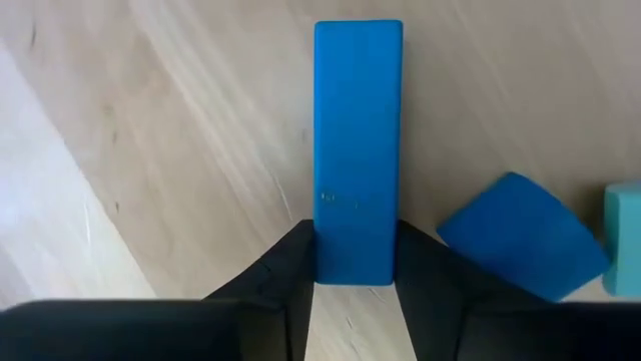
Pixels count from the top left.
Is the blue block near [521, 236] neither right of the centre nor in the exact middle of the photo?
No
Does nudging the blue block near [521, 236] on its left side, as the camera sees it, move it closer or farther, relative to the long blue bar?
Farther
Asked to hand over the left-hand one of the two as seen in the picture, which would you give, the teal block near [624, 241] or the long blue bar?
The long blue bar
If someone said the camera shows the teal block near [624, 241] on the gripper's right, would you disagree or agree?
Agree
